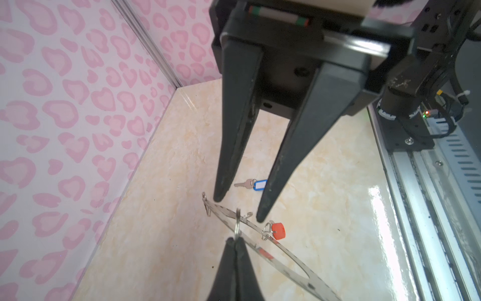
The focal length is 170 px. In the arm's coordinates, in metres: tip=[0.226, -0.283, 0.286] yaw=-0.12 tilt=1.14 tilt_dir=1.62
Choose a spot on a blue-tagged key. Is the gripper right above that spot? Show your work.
Blue-tagged key: pixel (258, 187)
Spot straight below the gripper: (286, 272)
Offset right in the picture ≈ -0.037 m
Offset up in the picture ≈ 0.161 m
Picture right, in the arm's axes = (cos(yaw), sin(yaw)) = (cos(-0.12), sin(-0.12)) = (0.993, -0.120)
Picture up, in the arm's axes = (-sin(yaw), cos(yaw)) = (0.120, 0.993)
Move = offset right · picture right + offset up · picture up = -0.037 · (0.993, -0.120) + 0.161 · (0.120, 0.993) = (-0.017, 0.164) m
New position = tip + move = (0.226, -0.283) + (-0.017, 0.164) = (0.209, -0.119) m
Length of the move = √((-0.017)² + 0.164²) = 0.165 m
Lined up (within 0.02 m)? 0.165 ≥ 0.02, so no
